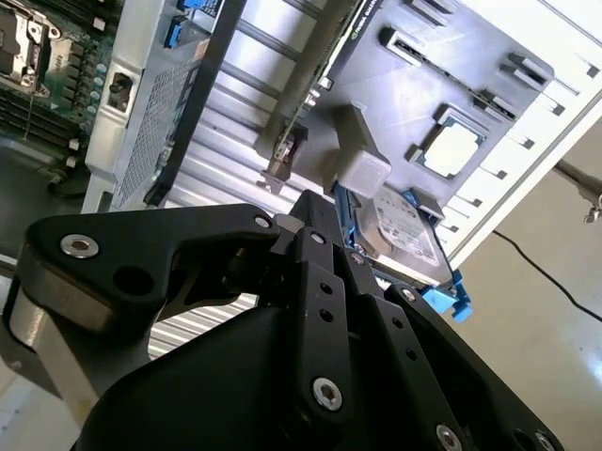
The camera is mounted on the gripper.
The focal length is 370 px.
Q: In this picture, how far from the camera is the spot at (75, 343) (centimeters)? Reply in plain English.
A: From the viewpoint of this photo, the spot at (75, 343) is 6.4 cm away.
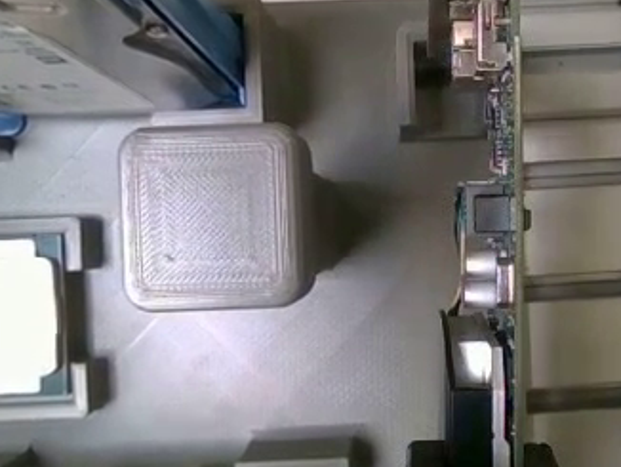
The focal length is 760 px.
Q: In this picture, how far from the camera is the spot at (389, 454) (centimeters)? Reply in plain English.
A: From the viewpoint of this photo, the spot at (389, 454) is 25.6 cm away.
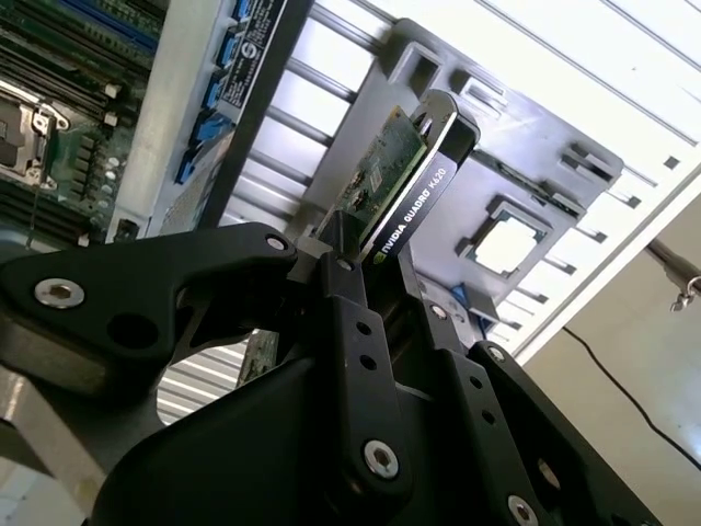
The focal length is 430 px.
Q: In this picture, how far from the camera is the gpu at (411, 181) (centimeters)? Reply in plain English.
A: From the viewpoint of this photo, the gpu at (411, 181) is 12.5 cm away.
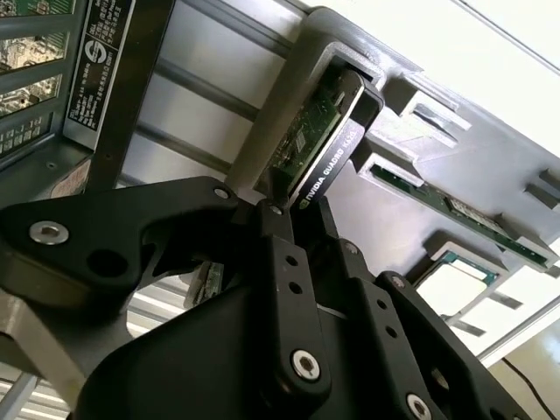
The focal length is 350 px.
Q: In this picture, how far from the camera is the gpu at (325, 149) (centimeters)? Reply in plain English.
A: From the viewpoint of this photo, the gpu at (325, 149) is 13.2 cm away.
